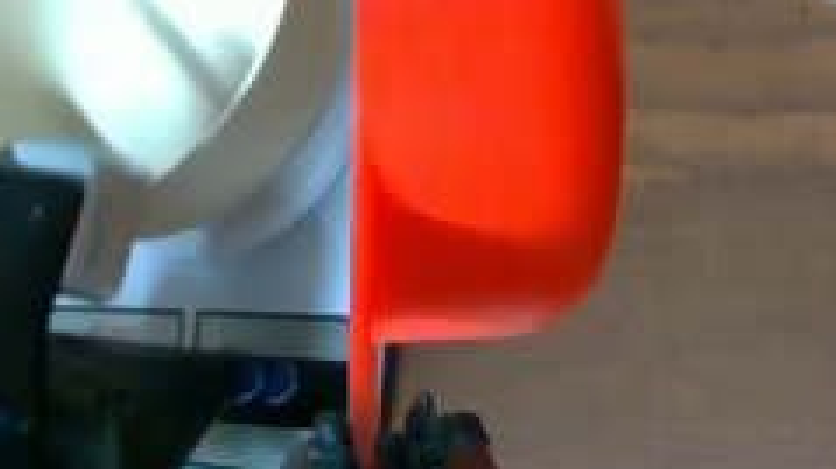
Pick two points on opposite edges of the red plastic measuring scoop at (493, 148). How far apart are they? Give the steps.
Real span ≈ 2.2 cm
Edges: (356, 146), (619, 150)
Apparent span = √((619 − 356)² + (150 − 146)²) = 263 px
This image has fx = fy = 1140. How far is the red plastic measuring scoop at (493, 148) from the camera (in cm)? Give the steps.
Distance = focal length × real span / apparent span = 1140 × 2.2 / 263 = 9.5 cm
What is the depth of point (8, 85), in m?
0.45
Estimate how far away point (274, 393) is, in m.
0.40
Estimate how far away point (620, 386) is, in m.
0.36
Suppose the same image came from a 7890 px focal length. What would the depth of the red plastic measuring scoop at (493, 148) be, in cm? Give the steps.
Distance = focal length × real span / apparent span = 7890 × 2.2 / 263 = 66.0 cm
